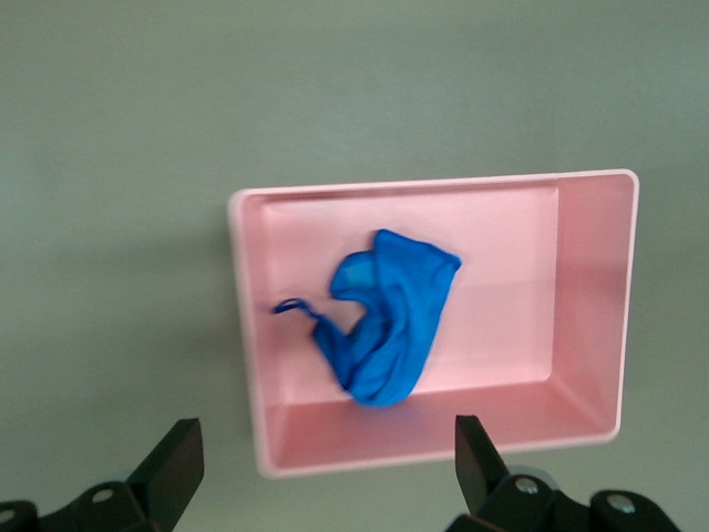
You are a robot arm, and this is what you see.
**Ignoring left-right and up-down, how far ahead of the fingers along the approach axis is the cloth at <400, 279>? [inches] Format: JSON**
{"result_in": 10.0}

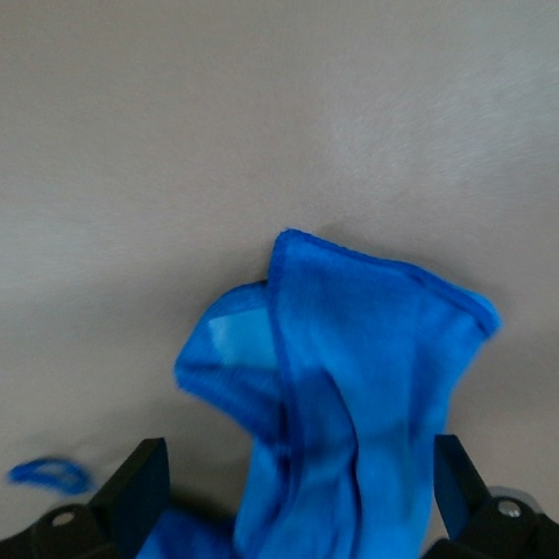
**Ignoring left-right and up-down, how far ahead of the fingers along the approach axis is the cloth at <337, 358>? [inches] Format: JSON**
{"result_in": 0.9}

